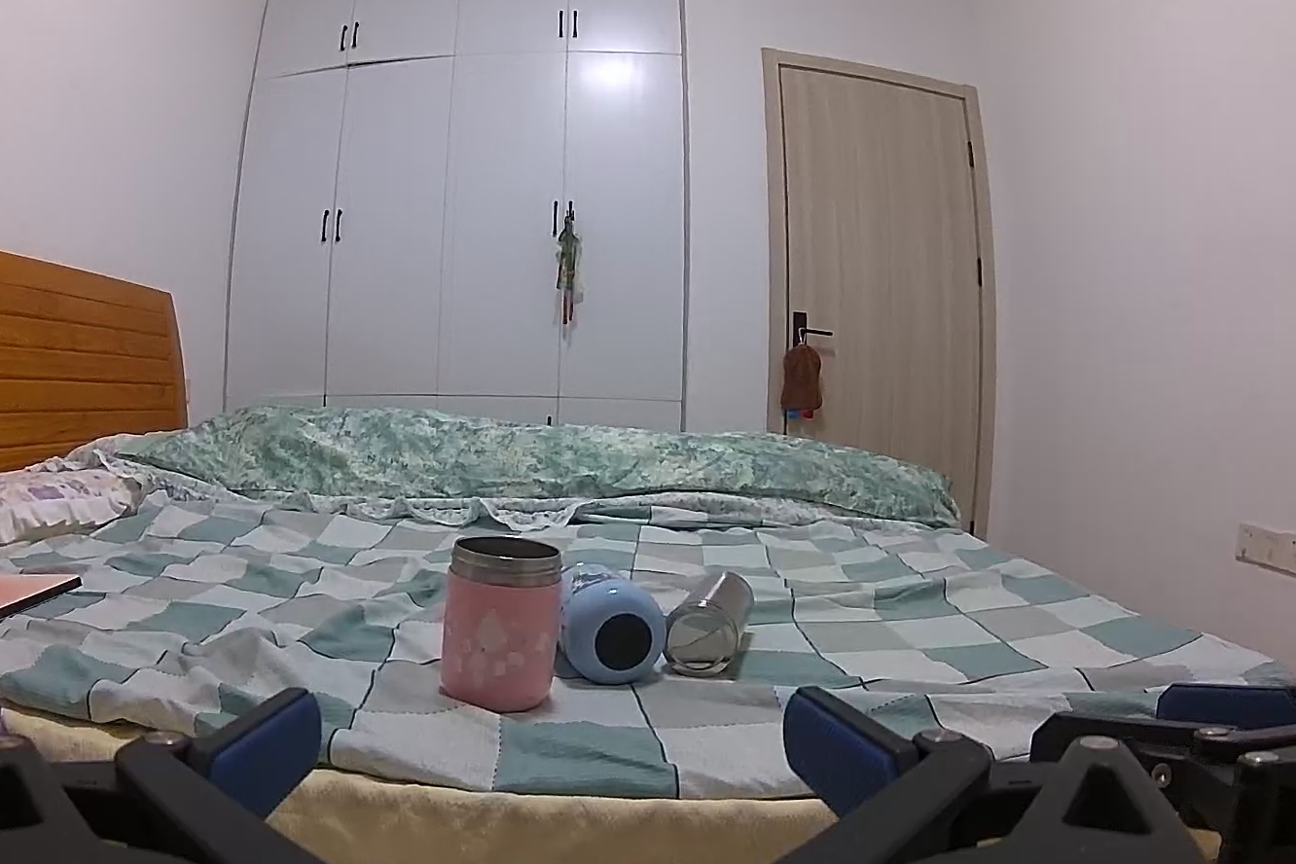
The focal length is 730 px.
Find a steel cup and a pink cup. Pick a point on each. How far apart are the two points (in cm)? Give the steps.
Steel cup: at (711, 625), depth ≈ 55.6 cm
Pink cup: at (500, 625), depth ≈ 46.5 cm
Difference in the image plane ≈ 15.7 cm
Depth difference = 55.6 - 46.5 = 9.1 cm
Distance = sqrt(difference in the image plane^2 + depth difference^2) = sqrt(15.7^2 + 9.1^2) = 18.1 cm
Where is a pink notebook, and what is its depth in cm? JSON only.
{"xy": [9, 597], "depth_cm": 61.1}
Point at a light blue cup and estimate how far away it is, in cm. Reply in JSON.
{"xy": [614, 634], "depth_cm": 53.2}
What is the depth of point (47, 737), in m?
0.37
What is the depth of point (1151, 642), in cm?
52.3
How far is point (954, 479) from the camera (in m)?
2.37
